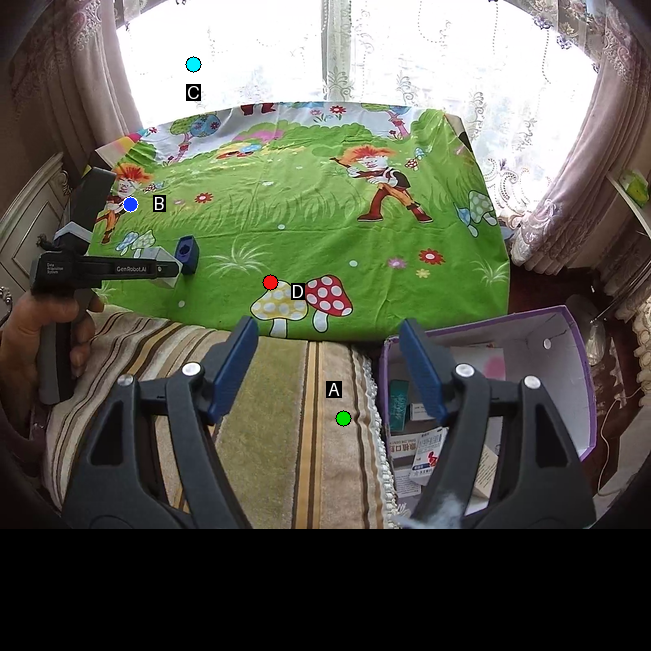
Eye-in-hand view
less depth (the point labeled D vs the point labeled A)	the point labeled A
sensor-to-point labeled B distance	43.2 cm
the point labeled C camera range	51.5 cm
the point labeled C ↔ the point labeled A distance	89.2 cm
